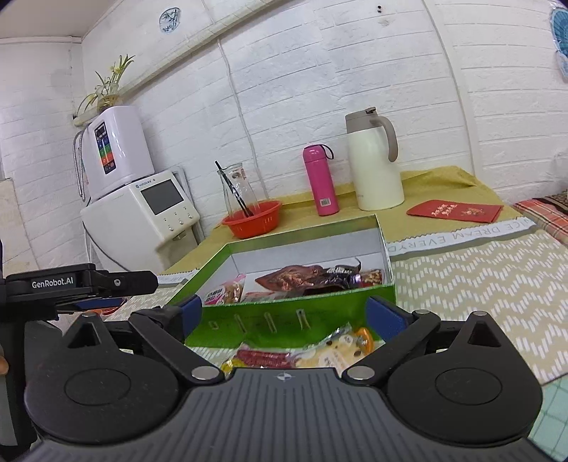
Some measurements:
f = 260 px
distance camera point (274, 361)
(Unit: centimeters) ~24.3 centimeters
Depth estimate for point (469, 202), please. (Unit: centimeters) ~49.8 centimeters
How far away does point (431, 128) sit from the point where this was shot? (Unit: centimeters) ~63.8 centimeters
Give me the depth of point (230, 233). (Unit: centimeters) ~83.4 centimeters
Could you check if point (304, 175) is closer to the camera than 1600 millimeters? yep
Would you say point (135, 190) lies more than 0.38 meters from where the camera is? yep
